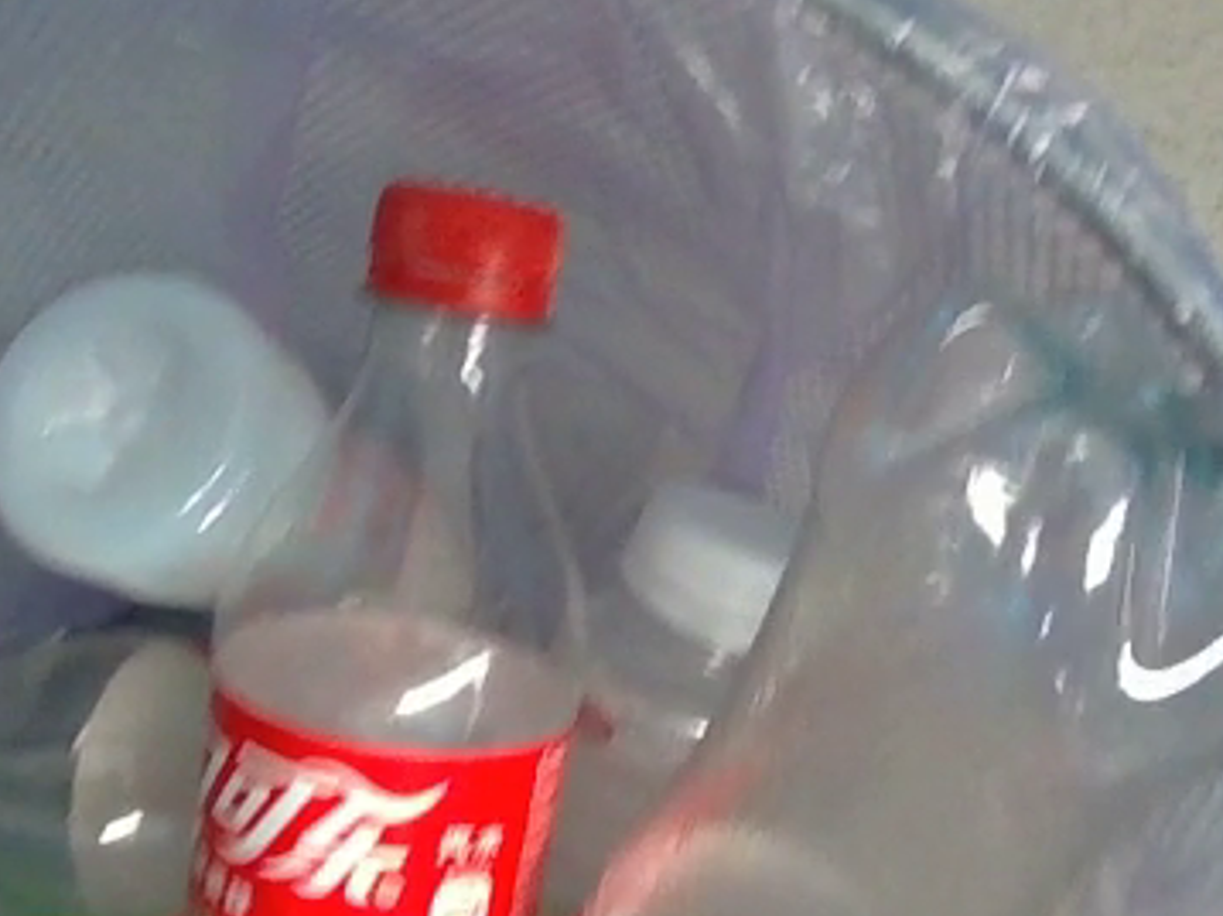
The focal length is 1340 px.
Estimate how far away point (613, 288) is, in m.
0.211
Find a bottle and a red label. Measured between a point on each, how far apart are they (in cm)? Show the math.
Bottle: at (387, 705), depth ≈ 20.1 cm
Red label: at (367, 876), depth ≈ 20.0 cm
Offset across the image ≈ 2.6 cm
Depth offset = 20.1 - 20.0 = 0.1 cm
Straight-line distance = √(offset across the image² + depth offset²) = √(2.6² + 0.1²) = 2.6 cm
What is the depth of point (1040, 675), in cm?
18.5
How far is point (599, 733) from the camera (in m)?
0.242
